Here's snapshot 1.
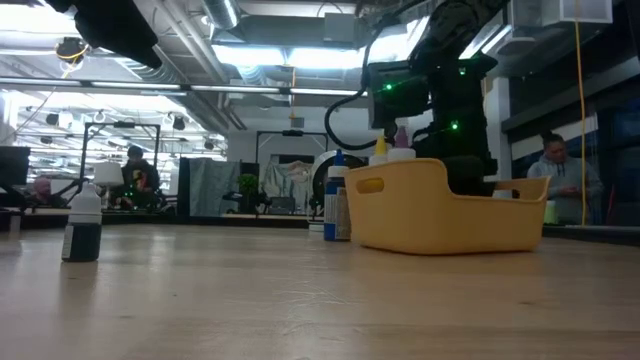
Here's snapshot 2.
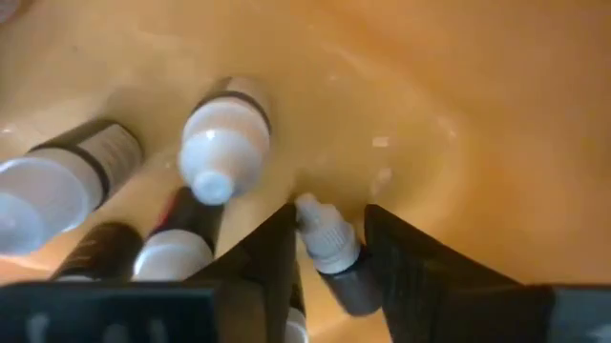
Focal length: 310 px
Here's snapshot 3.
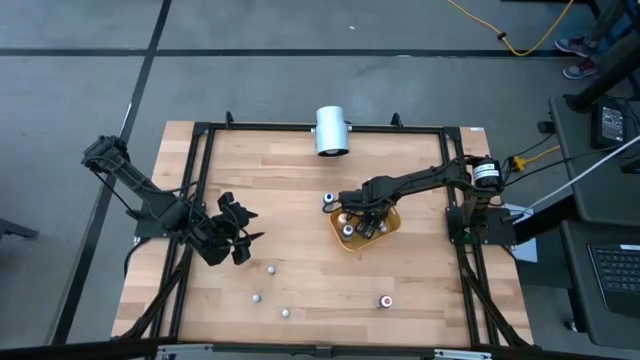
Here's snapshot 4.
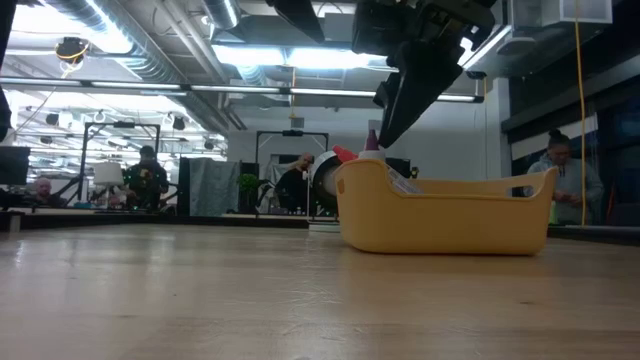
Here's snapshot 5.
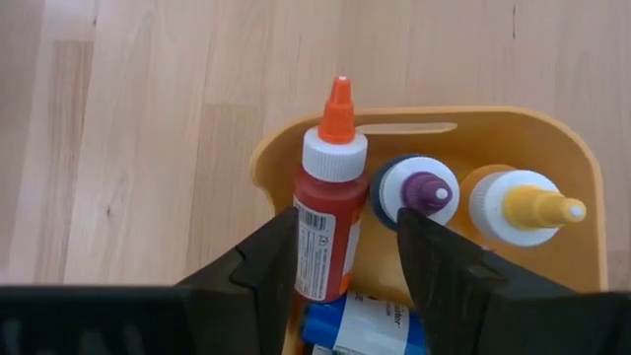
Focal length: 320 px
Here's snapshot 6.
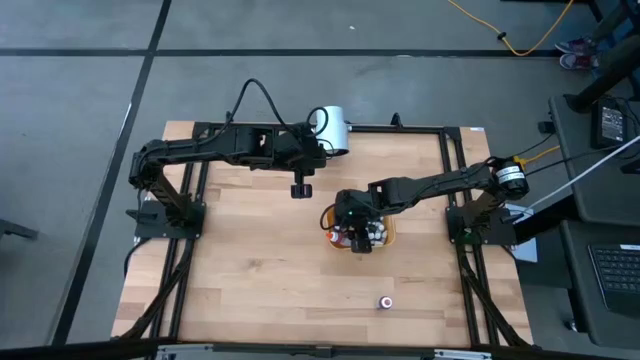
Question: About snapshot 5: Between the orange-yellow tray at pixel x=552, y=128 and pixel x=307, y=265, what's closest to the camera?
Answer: The orange-yellow tray at pixel x=552, y=128

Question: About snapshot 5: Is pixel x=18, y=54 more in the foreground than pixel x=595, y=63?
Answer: Nope

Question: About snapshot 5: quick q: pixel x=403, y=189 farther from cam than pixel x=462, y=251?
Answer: Yep

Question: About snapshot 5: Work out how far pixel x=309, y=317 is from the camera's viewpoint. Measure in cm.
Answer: 17.7 cm

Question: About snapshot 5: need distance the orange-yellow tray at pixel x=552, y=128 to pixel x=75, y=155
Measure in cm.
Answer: 30.0 cm

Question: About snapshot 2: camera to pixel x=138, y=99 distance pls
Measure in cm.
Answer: 8.9 cm

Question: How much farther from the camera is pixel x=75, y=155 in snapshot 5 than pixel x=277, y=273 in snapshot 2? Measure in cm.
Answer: 17.2 cm

